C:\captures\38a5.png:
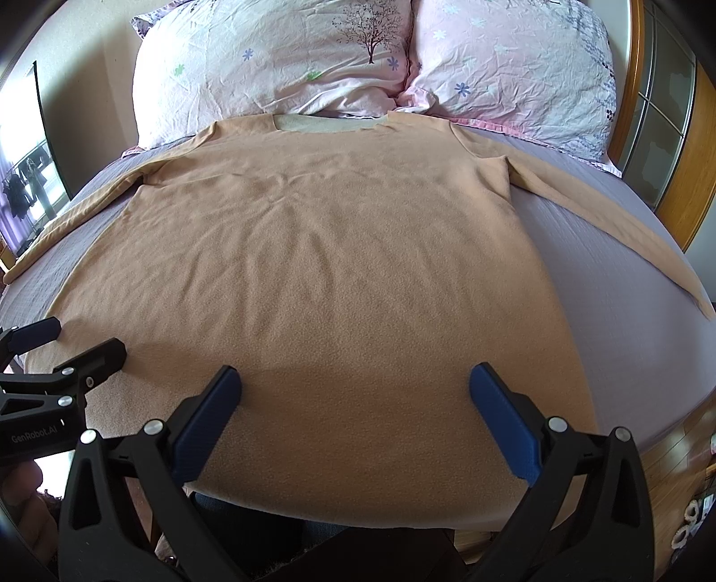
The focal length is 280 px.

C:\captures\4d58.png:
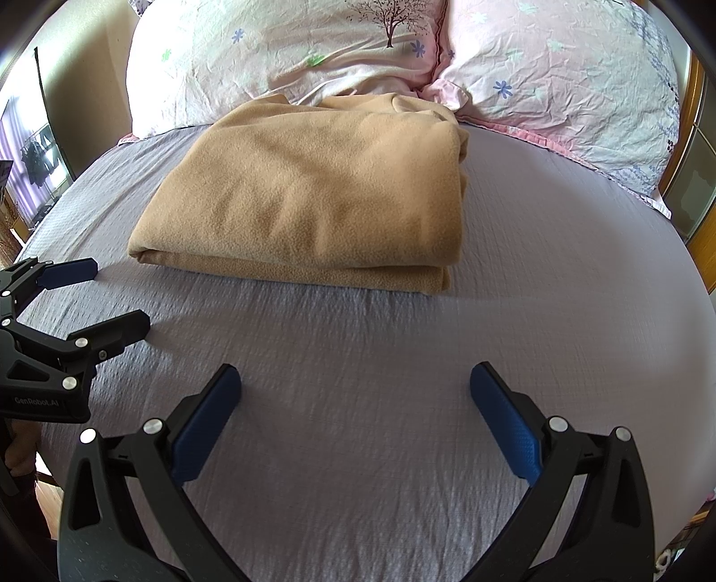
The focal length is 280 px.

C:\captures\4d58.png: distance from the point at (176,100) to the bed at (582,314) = 53 centimetres
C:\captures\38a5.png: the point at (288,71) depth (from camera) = 31 centimetres
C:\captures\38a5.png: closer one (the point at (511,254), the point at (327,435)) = The point at (327,435)
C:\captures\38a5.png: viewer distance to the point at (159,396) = 11 centimetres
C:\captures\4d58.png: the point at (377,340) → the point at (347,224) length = 5 centimetres
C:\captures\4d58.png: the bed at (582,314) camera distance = 13 centimetres
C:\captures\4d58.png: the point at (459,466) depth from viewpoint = 9 centimetres
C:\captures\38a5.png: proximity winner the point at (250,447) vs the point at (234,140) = The point at (250,447)
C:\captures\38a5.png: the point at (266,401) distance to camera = 11 centimetres
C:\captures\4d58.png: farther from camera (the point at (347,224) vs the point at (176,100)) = The point at (176,100)
